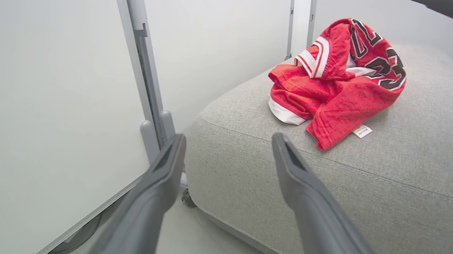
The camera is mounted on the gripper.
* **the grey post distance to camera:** 62.1 cm
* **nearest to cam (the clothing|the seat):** the seat
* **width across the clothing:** 21.3 cm
